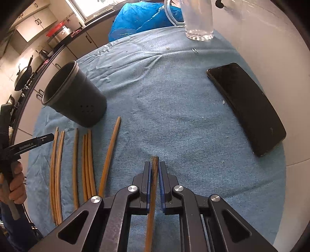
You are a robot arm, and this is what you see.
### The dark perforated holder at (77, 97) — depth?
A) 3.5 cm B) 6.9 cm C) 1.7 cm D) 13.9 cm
D

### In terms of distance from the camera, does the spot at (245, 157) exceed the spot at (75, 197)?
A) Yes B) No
B

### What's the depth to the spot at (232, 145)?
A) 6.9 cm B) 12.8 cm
B

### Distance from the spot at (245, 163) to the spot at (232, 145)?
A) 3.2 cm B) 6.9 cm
A

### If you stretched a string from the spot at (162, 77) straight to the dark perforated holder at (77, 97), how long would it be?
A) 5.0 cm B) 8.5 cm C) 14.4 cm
C

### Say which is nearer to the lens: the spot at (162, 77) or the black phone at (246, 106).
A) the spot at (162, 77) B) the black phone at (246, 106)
B

